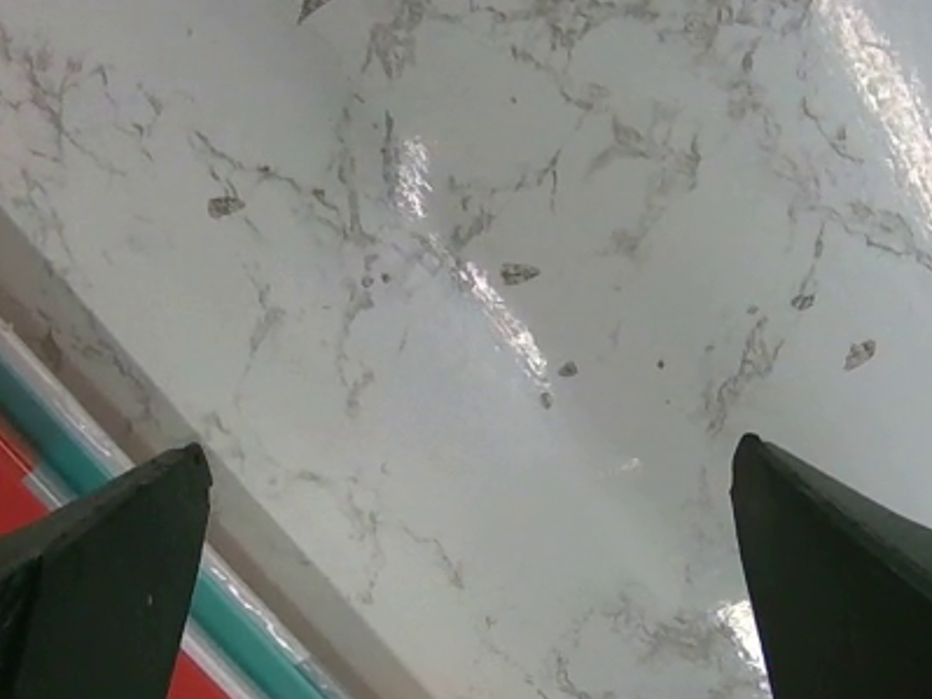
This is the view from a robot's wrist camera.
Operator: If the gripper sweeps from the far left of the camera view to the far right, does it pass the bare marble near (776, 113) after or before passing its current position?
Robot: After
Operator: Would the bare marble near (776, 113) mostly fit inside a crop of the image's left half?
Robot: No
